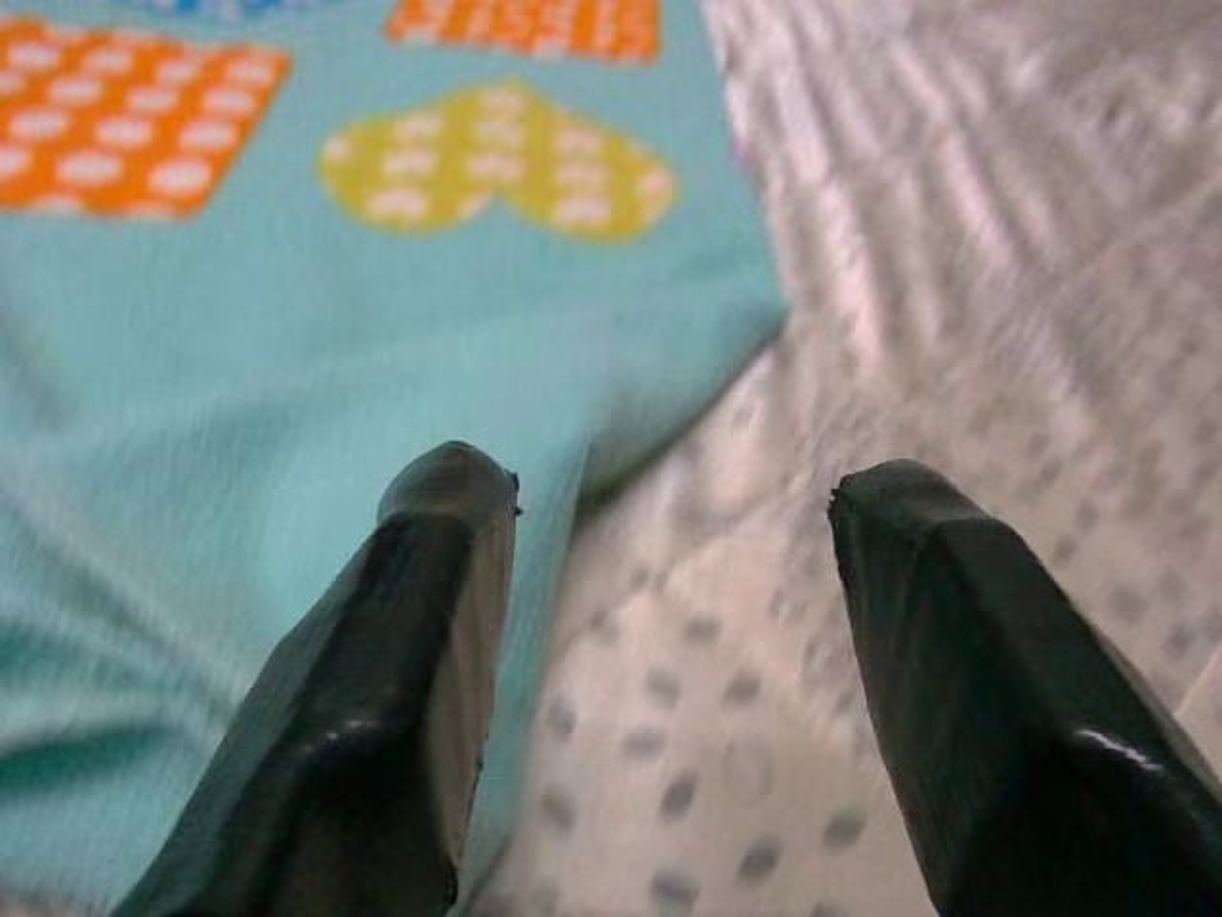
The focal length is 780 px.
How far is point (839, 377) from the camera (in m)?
0.237
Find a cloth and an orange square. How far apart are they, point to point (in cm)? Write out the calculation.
Cloth: at (319, 239), depth ≈ 24.0 cm
Orange square: at (634, 39), depth ≈ 39.9 cm
Gap in the image plane ≈ 17.8 cm
Depth gap = 39.9 - 24.0 = 15.9 cm
Straight-line distance = √(gap in the image plane² + depth gap²) = √(17.8² + 15.9²) = 23.9 cm
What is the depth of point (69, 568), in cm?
14.8
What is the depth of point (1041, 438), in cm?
23.1
